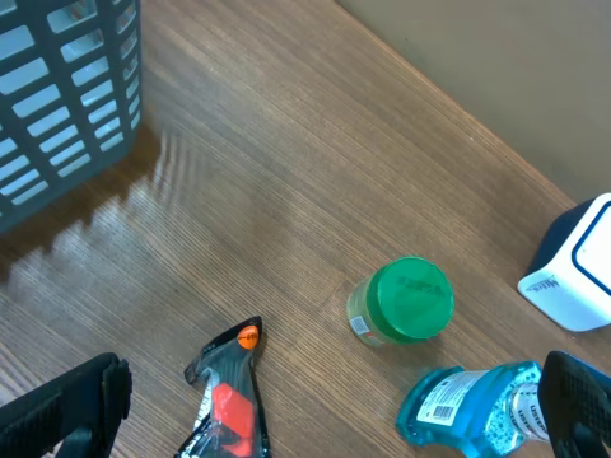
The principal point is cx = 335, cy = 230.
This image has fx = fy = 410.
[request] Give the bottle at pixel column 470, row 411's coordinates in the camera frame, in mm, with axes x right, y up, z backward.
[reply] 92, -122, -277
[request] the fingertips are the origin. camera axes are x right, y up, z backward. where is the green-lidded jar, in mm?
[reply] 52, -21, -224
